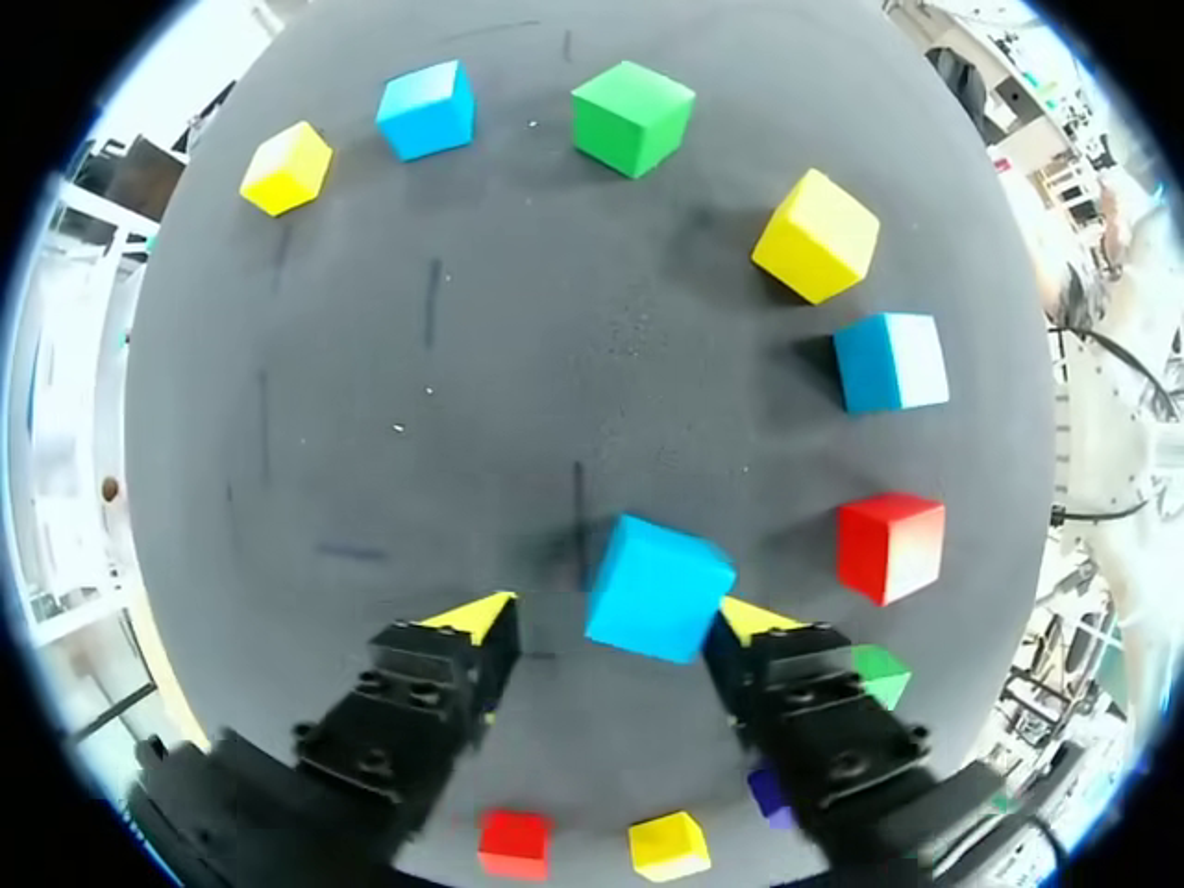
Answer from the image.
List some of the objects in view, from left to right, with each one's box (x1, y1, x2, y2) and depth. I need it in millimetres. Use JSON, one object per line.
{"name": "blue cube", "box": [585, 514, 736, 664], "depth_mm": 87}
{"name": "yellow cube", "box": [720, 596, 808, 648], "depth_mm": 86}
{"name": "yellow cube", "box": [751, 168, 881, 303], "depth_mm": 90}
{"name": "blue cube", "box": [834, 313, 949, 413], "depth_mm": 94}
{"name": "red cube", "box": [838, 494, 945, 607], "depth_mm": 95}
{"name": "green cube", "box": [851, 646, 912, 710], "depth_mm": 98}

